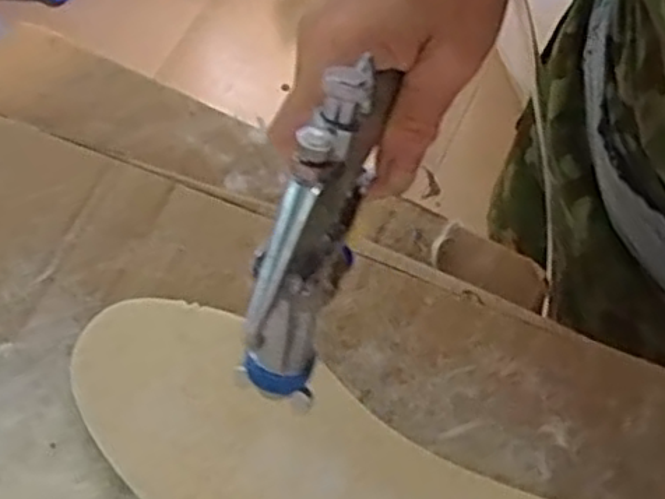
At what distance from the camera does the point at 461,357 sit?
39.2 centimetres

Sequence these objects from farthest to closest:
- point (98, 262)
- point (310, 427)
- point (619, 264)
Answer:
point (619, 264) → point (98, 262) → point (310, 427)

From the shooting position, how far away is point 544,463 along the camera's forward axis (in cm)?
37.2

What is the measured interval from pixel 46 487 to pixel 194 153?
7.81 inches

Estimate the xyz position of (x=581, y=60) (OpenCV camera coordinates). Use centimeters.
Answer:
(14.7, -11.1, 47.3)

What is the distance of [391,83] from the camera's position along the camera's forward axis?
0.29m

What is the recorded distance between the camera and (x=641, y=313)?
1.529 ft

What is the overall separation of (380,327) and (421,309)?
2.3 centimetres

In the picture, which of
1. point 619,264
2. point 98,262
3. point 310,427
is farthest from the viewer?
point 619,264

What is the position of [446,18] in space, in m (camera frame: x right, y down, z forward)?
(0.040, -0.080, 0.280)

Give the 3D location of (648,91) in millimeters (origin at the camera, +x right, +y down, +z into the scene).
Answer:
(129, -64, 327)

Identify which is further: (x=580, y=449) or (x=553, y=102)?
(x=553, y=102)

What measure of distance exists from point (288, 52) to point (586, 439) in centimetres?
109.8

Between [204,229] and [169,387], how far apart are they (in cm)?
8.8

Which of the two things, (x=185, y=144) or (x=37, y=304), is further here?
(x=185, y=144)

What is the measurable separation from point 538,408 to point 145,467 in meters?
0.18

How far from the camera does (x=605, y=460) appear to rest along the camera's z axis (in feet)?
1.23

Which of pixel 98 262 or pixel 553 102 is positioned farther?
pixel 553 102

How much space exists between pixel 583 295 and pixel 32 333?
0.33 m

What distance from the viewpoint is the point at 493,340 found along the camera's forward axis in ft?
1.30

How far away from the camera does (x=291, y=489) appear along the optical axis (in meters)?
0.36

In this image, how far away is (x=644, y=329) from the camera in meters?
0.47

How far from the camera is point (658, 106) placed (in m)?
0.32
